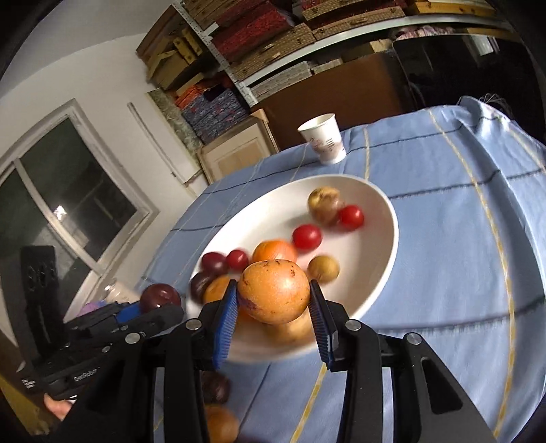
If the image is revealed gradually from the bottom up, which of the white paper cup at pixel (x=321, y=131) or the red fruit at pixel (x=238, y=259) appears last? -> the white paper cup
With two side-by-side cameras at this spot, which would have the bigger pixel offset between views: the red fruit at pixel (x=238, y=259) or the speckled orange fruit at pixel (x=272, y=288)? -> the speckled orange fruit
For the sentence 'the red tomato at pixel (x=306, y=237) is ___ than the white paper cup at pixel (x=321, y=131)', which word would give a correct statement, bigger or smaller? -> smaller
Would the camera flash's light be stronger by the time it reached the white paper cup at pixel (x=321, y=131) than at the speckled orange fruit at pixel (x=272, y=288)? -> no
If pixels are streamed from the bottom row upward, does the white paper cup at pixel (x=321, y=131) arrive before the speckled orange fruit at pixel (x=272, y=288)? -> no
